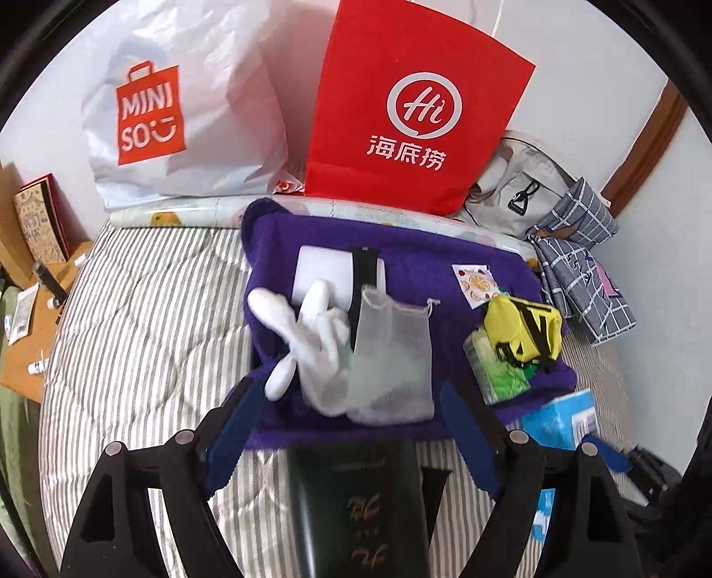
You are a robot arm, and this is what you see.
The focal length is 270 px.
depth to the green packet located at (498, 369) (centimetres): 23.3
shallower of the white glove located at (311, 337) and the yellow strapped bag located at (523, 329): white glove
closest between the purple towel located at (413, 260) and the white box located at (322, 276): white box
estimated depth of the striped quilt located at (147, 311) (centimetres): 20.7
